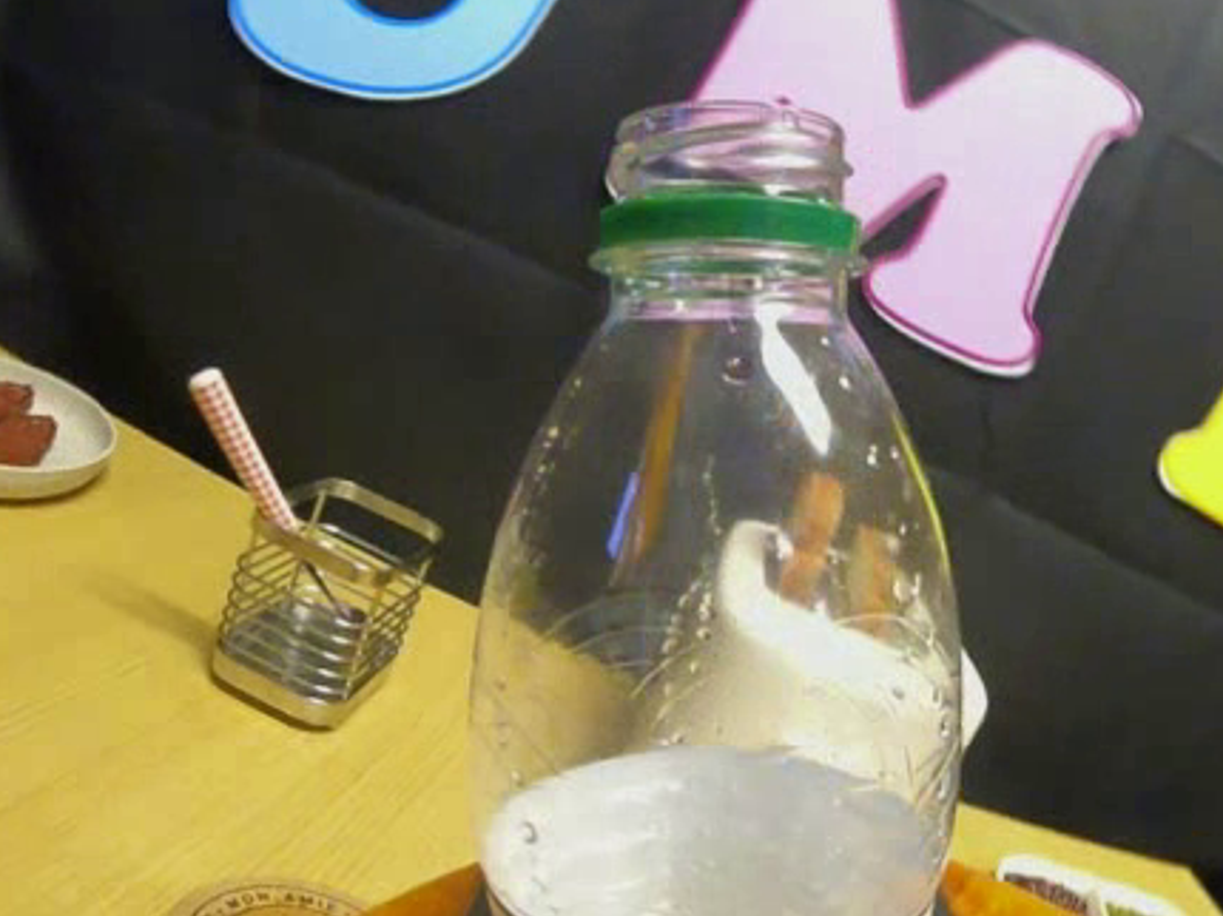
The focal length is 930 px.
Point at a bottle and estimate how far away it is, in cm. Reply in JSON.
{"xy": [709, 709], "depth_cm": 9.5}
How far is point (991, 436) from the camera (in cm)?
66.0
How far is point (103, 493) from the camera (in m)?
0.519
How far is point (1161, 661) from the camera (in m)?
0.696
